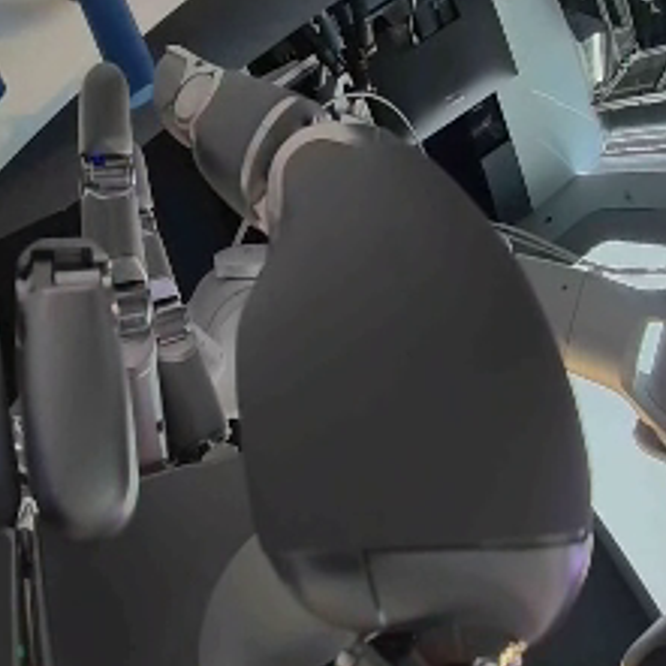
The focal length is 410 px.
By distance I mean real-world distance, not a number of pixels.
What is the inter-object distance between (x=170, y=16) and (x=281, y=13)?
0.785 feet

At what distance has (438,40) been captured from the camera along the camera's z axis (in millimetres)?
1298

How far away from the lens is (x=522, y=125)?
9.410 ft

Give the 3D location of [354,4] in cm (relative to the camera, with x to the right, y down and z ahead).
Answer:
(5.6, -45.2, 61.5)

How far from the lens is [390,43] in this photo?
1.315 m

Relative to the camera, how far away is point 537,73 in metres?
2.715

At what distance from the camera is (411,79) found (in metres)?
1.353

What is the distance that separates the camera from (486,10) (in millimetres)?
1241

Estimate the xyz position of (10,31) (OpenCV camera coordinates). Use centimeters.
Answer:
(-10.8, -7.9, 9.1)

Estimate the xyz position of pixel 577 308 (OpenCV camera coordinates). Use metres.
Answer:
(0.262, -0.009, 0.407)

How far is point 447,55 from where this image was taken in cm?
131.4

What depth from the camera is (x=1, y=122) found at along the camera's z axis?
0.144 m

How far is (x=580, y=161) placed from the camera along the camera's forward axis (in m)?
3.030

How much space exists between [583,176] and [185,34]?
3.680 m
